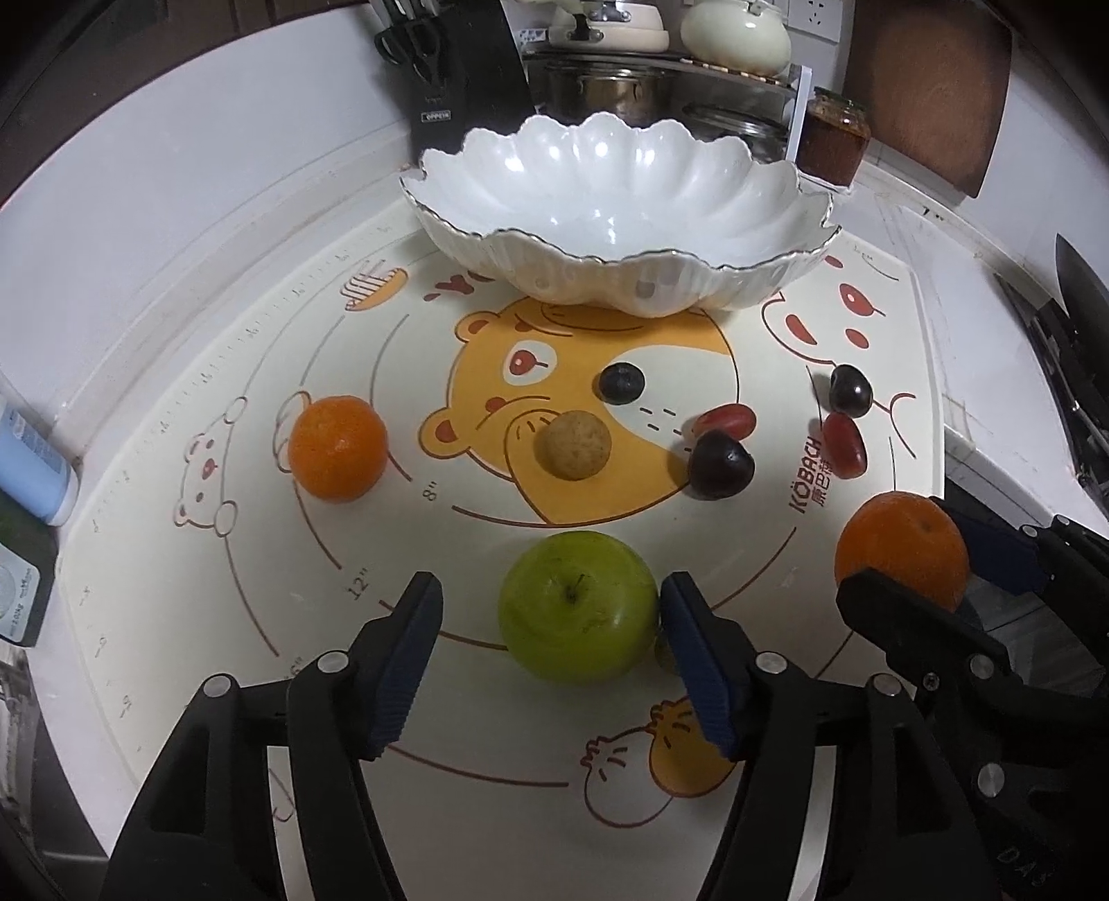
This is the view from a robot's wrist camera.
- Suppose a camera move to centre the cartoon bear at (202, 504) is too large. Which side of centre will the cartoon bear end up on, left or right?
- Right.
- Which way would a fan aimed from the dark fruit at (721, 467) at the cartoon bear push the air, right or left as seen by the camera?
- Left.
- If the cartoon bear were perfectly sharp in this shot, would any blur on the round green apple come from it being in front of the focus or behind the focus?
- In front of the focus.
